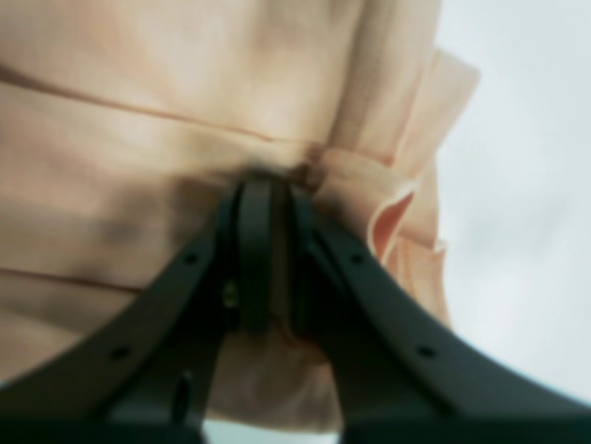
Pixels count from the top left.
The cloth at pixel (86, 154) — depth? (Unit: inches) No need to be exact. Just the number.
4
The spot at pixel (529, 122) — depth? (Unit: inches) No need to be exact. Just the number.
5
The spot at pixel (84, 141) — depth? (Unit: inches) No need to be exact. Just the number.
4
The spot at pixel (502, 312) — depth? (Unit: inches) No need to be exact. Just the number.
6
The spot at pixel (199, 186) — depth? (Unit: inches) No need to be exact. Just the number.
4
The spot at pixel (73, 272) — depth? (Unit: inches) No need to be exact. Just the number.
4
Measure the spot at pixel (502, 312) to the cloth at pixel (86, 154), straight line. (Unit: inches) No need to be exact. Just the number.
6
